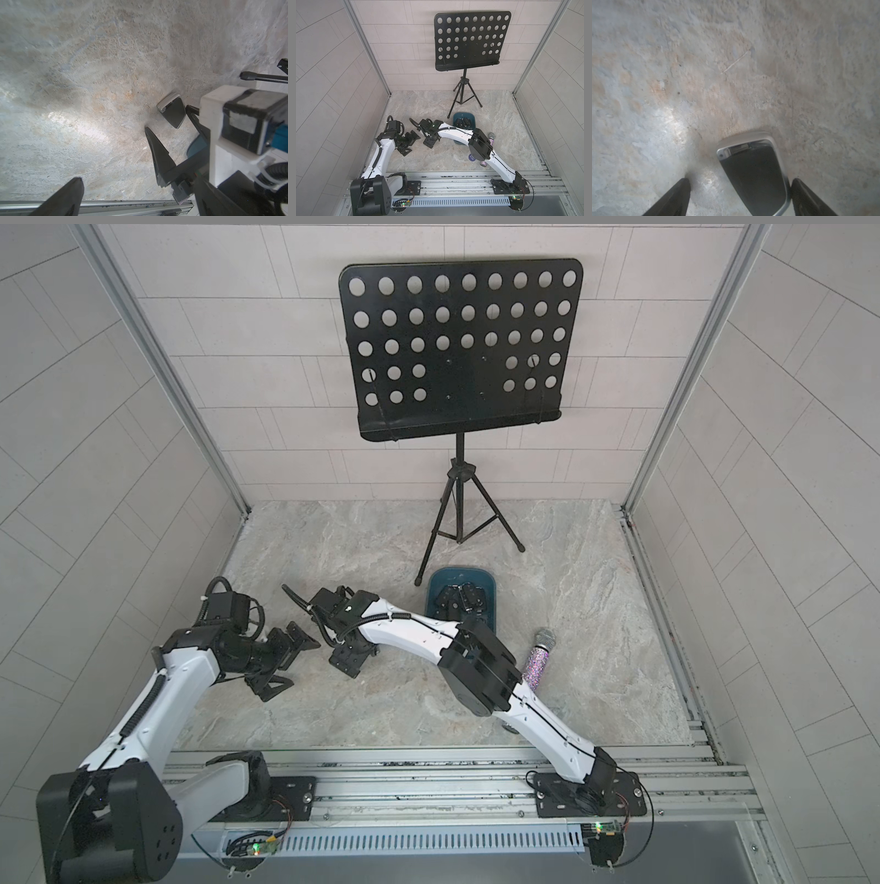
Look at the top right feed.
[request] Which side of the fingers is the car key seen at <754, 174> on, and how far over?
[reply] 1.0 cm right.
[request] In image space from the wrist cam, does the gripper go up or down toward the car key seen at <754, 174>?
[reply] Up.
